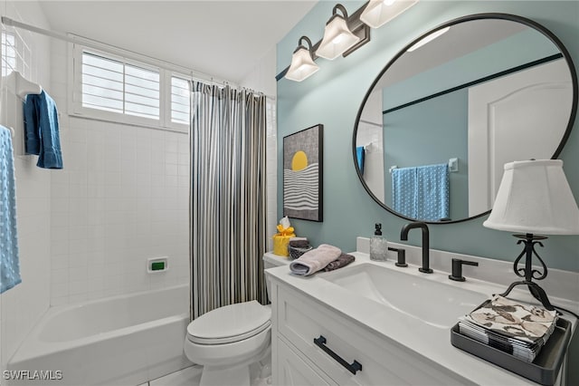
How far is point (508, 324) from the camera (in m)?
0.496
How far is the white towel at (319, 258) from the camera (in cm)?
102.2
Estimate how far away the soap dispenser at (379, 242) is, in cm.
114.9
